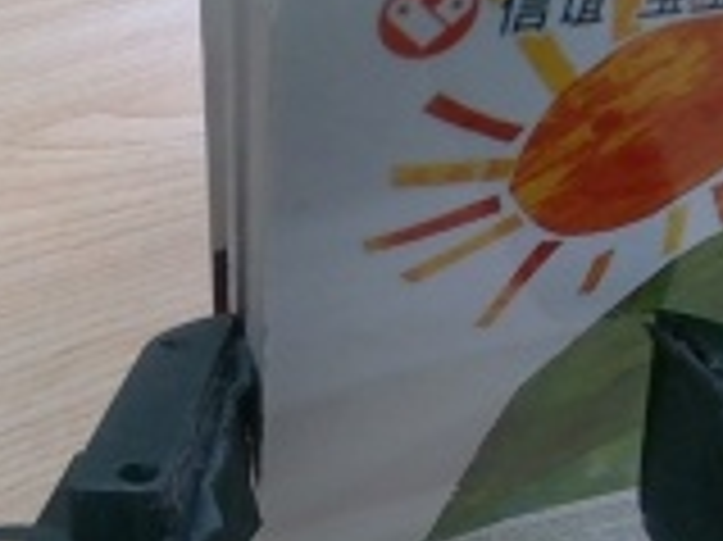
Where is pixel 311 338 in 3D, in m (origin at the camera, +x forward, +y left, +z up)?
(0.087, 0.004, -0.006)

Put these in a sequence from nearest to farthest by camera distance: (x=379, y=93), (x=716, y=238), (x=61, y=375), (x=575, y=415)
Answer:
(x=379, y=93)
(x=716, y=238)
(x=575, y=415)
(x=61, y=375)

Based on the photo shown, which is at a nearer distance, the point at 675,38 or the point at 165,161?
the point at 675,38

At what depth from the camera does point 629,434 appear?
0.124 meters

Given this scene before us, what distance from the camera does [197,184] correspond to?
21.9cm

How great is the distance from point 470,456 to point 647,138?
4.7 centimetres

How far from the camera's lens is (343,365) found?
91 millimetres

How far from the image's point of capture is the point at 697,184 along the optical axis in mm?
87

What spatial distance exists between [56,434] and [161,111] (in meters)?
0.089

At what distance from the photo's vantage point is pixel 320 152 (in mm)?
73

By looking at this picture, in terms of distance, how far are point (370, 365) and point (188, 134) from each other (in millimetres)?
148

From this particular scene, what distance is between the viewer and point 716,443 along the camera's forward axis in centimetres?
8.4

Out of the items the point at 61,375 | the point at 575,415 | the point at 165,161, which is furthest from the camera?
the point at 165,161

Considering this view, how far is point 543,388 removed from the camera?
104mm

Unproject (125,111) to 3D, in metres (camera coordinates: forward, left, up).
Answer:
(0.232, 0.055, 0.037)

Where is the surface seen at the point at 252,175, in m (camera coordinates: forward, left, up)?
(0.080, 0.009, 0.008)

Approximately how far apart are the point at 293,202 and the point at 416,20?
17 mm

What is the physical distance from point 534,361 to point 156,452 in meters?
0.041

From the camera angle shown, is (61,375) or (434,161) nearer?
(434,161)

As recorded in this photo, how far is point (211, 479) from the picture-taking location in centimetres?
7.9

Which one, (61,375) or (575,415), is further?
(61,375)

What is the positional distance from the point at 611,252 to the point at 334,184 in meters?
0.029

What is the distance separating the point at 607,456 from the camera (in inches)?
5.10
